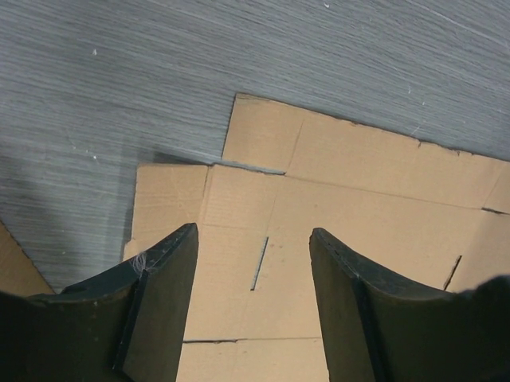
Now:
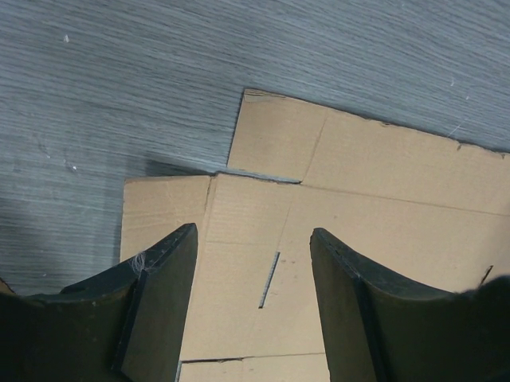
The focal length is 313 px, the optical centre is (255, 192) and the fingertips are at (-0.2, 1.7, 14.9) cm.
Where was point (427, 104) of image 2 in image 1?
[389, 108]
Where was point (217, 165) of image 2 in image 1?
[213, 157]
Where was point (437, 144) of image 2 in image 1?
[400, 142]
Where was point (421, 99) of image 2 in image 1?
[383, 103]
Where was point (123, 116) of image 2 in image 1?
[136, 115]
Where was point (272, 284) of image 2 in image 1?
[262, 267]
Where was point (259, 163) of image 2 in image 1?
[249, 156]
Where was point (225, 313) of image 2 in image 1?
[220, 294]
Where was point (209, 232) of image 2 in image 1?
[206, 216]
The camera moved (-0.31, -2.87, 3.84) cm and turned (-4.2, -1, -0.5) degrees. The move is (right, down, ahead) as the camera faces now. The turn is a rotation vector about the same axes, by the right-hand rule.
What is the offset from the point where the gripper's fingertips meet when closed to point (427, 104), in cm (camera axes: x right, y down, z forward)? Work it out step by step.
Same point in image 1: (389, 108)
Lens distortion: small
Corrected for the turn = (389, 108) rotated by (4.2, 1, 0.5) degrees = (400, 83)
Parallax in x = 400 − 427 = -27 px
Pixels from centre = 400 − 255 = 145 px
Depth = (focal length × move right − pixels from centre × move ahead) / parallax = (313 × (-0.31) − 145 × 3.84) / (-27) = (-97.03 − 556.8) / (-27) = -653.83 / (-27) = 24.2 cm
Right of the camera ≈ 13.5 cm
Down from the camera ≈ -6.9 cm
From the fingertips = (right, down, depth) − fingertips = (13.5, -6.9, 24.2) − (-0.2, 1.7, 14.9) = (13.7, -8.6, 9.3) cm
Between the fingers? no
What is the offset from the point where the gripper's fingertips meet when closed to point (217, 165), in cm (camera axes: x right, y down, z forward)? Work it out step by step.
Same point in image 1: (213, 157)
Lens distortion: small
Corrected for the turn = (213, 157) rotated by (4.2, 1, 0.5) degrees = (219, 133)
Parallax in y = 133 − 165 = -32 px
Pixels from centre = 133 − 192 = -59 px
Depth = (focal length × move down − pixels from centre × move ahead) / parallax = (313 × (-2.87) − (-59) × 3.84) / (-32) = (-898.31 − (-226.56)) / (-32) = -671.75 / (-32) = 21.0 cm
Right of the camera = (x − centre x) × depth / focal length = (217 − 255) × 21.0 / 313 = -2.5 cm
Down from the camera = (y − centre y) × depth / focal length = (165 − 192) × 21.0 / 313 = -1.8 cm
From the fingertips = (right, down, depth) − fingertips = (-2.5, -1.8, 21.0) − (-0.2, 1.7, 14.9) = (-2.3, -3.5, 6.1) cm
Between the fingers? no
